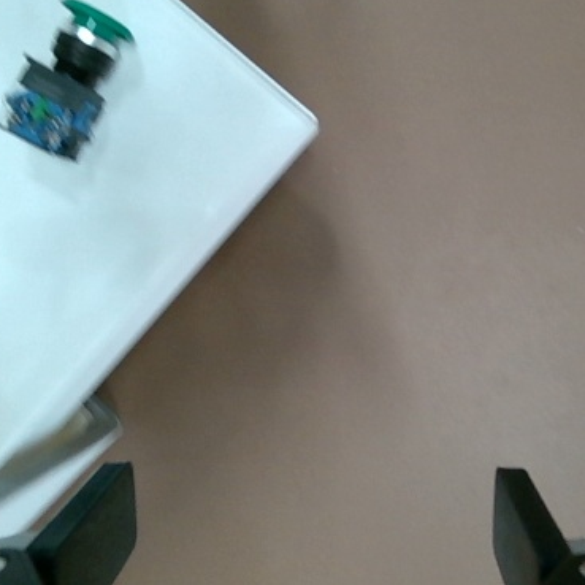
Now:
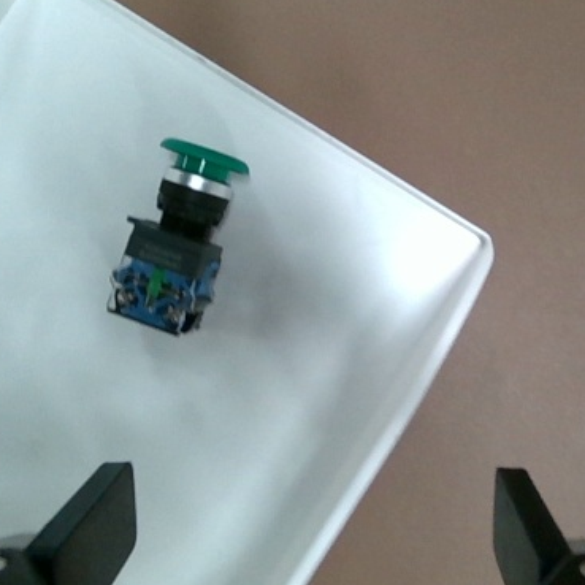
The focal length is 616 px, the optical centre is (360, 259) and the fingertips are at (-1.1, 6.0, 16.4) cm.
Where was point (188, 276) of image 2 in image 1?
[65, 107]
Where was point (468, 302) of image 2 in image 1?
[285, 166]
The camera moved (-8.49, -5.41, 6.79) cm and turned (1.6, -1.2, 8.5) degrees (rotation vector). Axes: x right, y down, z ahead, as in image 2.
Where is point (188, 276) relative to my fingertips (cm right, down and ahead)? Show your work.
Match in image 1: (65, 107)
Lens distortion: small
With the camera's turn undone = (65, 107) rotated by (-1.6, 1.2, -8.5) degrees = (65, 170)
Parallax in x = 65 − 188 = -123 px
Pixels from centre = 65 − 360 = -295 px
Depth = (focal length × move right − pixels from centre × move ahead) ÷ parallax = (616 × (-8.49) − (-295) × 6.79) ÷ (-123) = (-5229.84 − (-2003.05)) ÷ (-123) = -3226.79 ÷ (-123) = 26.2 cm
Right of the camera = (x − centre x) × depth ÷ focal length = (188 − 360) × 26.2 ÷ 616 = -7.3 cm
Down from the camera = (y − centre y) × depth ÷ focal length = (276 − 259) × 26.2 ÷ 616 = 0.7 cm
Offset = (right, down, depth) − fingertips = (-7.3, 0.7, 26.2) − (-1.1, 6.0, 16.4) = (-6.2, -5.3, 9.8) cm
Is that point where the fingertips would close? no
